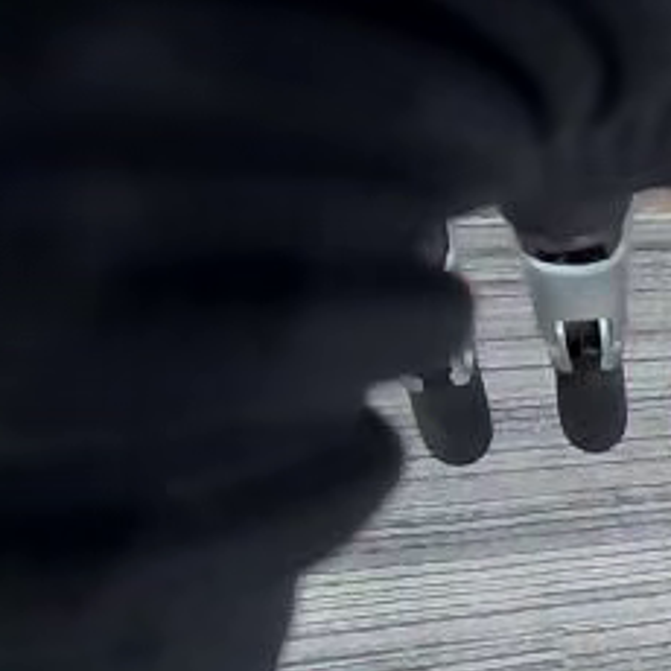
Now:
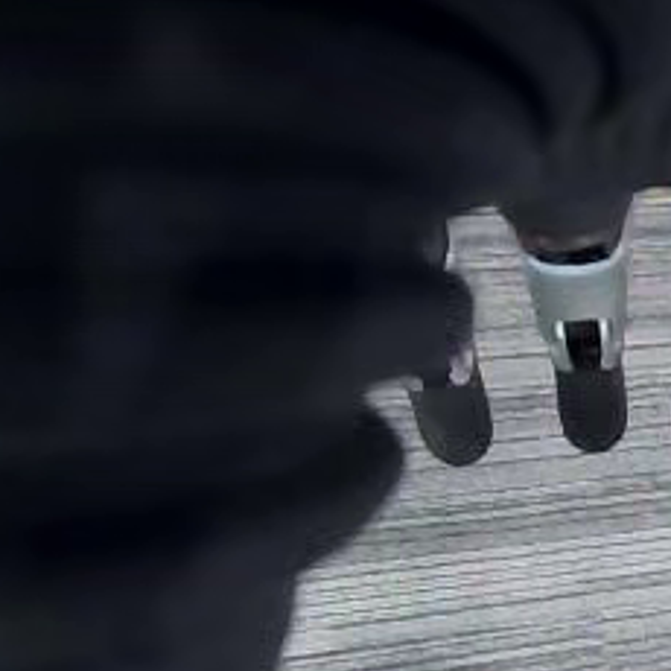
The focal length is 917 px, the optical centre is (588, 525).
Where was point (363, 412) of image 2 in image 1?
on the gripper
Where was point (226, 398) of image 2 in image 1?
on the gripper
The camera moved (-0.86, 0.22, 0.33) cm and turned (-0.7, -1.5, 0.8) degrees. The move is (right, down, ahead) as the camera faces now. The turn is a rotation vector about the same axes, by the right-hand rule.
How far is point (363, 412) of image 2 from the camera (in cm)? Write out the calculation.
Same point in image 1: it moves with the camera, so can't triangulate
Depth by eye: about 7.2 cm
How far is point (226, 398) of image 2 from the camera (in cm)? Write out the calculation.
Same point in image 1: it moves with the camera, so can't triangulate
Depth by eye: about 6.3 cm
